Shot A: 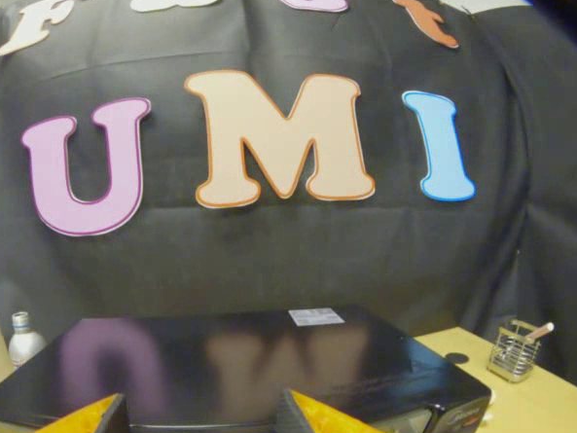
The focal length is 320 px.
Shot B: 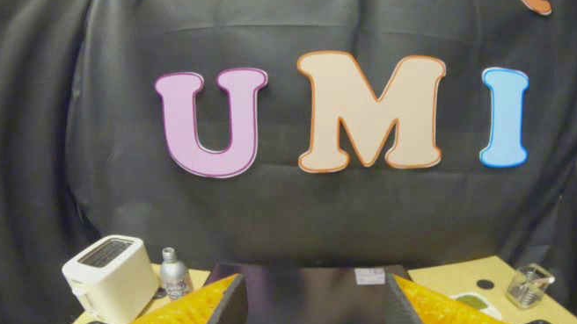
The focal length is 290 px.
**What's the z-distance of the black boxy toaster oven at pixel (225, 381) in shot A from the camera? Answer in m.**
0.160 m

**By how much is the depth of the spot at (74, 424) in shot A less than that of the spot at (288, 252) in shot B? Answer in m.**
0.668 m

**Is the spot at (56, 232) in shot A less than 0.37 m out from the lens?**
No

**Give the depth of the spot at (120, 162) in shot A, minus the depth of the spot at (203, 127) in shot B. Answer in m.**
-0.156 m

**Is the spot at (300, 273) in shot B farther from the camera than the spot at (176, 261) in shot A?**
No

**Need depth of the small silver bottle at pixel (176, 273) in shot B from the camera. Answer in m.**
0.503 m

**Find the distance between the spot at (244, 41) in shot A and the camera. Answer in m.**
0.614 m

